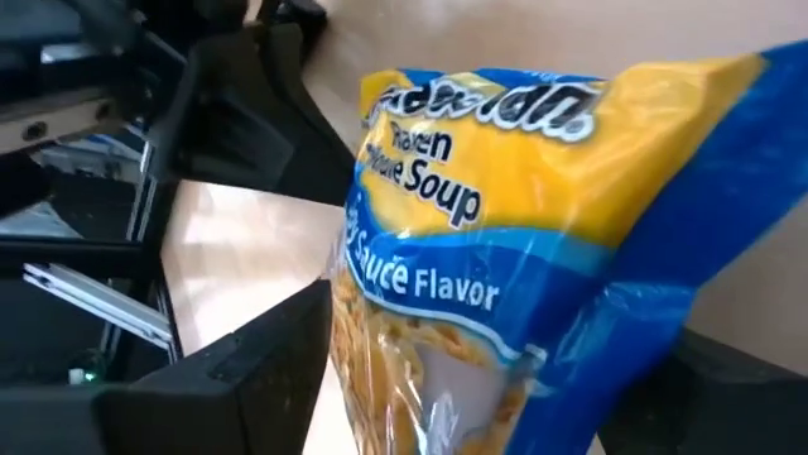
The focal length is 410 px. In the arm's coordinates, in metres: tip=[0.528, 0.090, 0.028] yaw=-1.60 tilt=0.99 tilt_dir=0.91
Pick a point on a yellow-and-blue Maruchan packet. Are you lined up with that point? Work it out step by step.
Yellow-and-blue Maruchan packet: pixel (559, 196)
Spot straight below the gripper: (442, 297)
Gap right in the picture ~ 0.049 m
Gap up in the picture ~ 0.014 m
Picture right, in the arm's axes = (cos(yaw), sin(yaw)) = (cos(-1.60), sin(-1.60)) = (-0.029, -1.000)
Picture up, in the arm's axes = (-sin(yaw), cos(yaw)) = (1.000, -0.029)
Move = gap right * picture right + gap up * picture up = 0.049 * (-0.029, -1.000) + 0.014 * (1.000, -0.029) = (0.013, -0.049) m
Goal = tip + move = (0.528, 0.090) + (0.013, -0.049) = (0.541, 0.041) m
Distance to move = sqrt(0.013**2 + (-0.049)**2) = 0.051 m
Lined up (within 0.02 m)? 0.051 >= 0.02, so no
